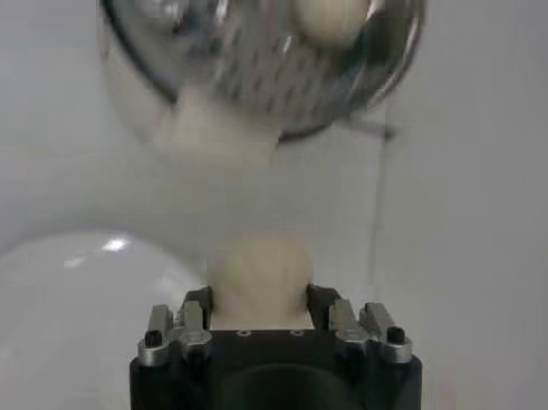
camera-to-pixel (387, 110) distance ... 62.1 cm
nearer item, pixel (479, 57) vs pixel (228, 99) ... pixel (228, 99)
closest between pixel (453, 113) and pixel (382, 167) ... pixel (453, 113)
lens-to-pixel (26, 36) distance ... 39.3 cm
